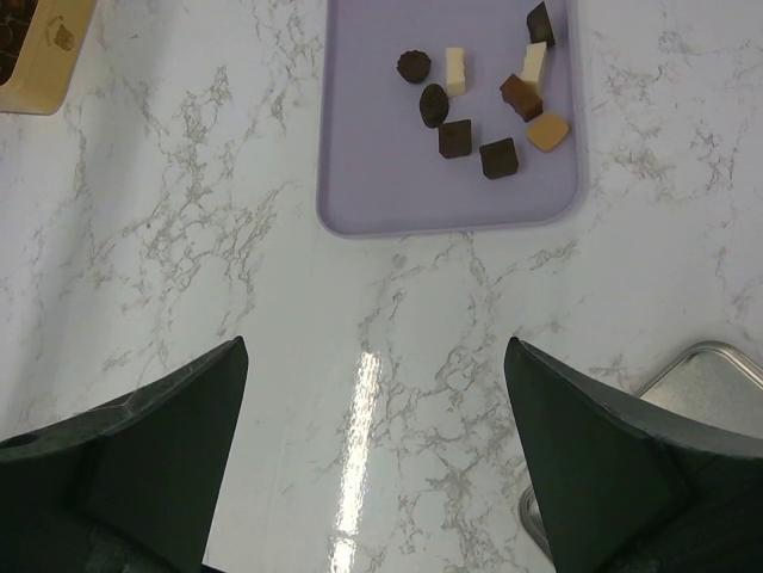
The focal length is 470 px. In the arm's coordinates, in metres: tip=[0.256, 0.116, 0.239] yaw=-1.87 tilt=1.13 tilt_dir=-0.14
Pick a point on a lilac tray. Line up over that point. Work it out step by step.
Lilac tray: at (382, 179)
Where the gripper would land: (469, 380)
Gap right in the image ≈ -0.067 m
Gap up in the image ≈ 0.175 m
Image right, in the arm's axes = (cos(yaw), sin(yaw)) = (cos(-1.87), sin(-1.87)) = (-0.295, -0.956)
Image up, in the arm's axes = (-sin(yaw), cos(yaw)) = (0.956, -0.295)
Move = gap right · image right + gap up · image up = -0.067 · (-0.295, -0.956) + 0.175 · (0.956, -0.295) = (0.187, 0.012) m
Goal = tip + move = (0.256, 0.116) + (0.187, 0.012) = (0.443, 0.128) m
Length of the move = √(0.187² + 0.012²) = 0.187 m
Lined up already (within 0.02 m)? 0.187 ≥ 0.02, so no
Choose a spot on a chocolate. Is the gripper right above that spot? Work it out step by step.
Chocolate: at (456, 73)
Where the gripper would land: (469, 380)
Gap right in the image ≈ 0.006 m (measured in the arm's xy plane; from this camera angle, the point appears left of the landing spot)
Gap up in the image ≈ 0.252 m
Image right, in the arm's axes = (cos(yaw), sin(yaw)) = (cos(-1.87), sin(-1.87)) = (-0.295, -0.956)
Image up, in the arm's axes = (-sin(yaw), cos(yaw)) = (0.956, -0.295)
Move = gap right · image right + gap up · image up = 0.006 · (-0.295, -0.956) + 0.252 · (0.956, -0.295) = (0.239, -0.080) m
Goal = tip + move = (0.256, 0.116) + (0.239, -0.080) = (0.495, 0.036) m
Length of the move = √(0.239² + (-0.080)²) = 0.252 m
Lined up (within 0.02 m)? 0.252 ≥ 0.02, so no
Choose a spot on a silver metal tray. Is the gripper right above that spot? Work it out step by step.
Silver metal tray: at (715, 382)
Where the gripper would land: (469, 380)
Gap right in the image ≈ 0.162 m
Gap up in the image ≈ -0.007 m
Image right, in the arm's axes = (cos(yaw), sin(yaw)) = (cos(-1.87), sin(-1.87)) = (-0.295, -0.956)
Image up, in the arm's axes = (-sin(yaw), cos(yaw)) = (0.956, -0.295)
Move = gap right · image right + gap up · image up = 0.162 · (-0.295, -0.956) + (-0.007) · (0.956, -0.295) = (-0.054, -0.153) m
Goal = tip + move = (0.256, 0.116) + (-0.054, -0.153) = (0.202, -0.037) m
Length of the move = √((-0.054)² + (-0.153)²) = 0.162 m
Lined up (within 0.02 m)? 0.162 ≥ 0.02, so no
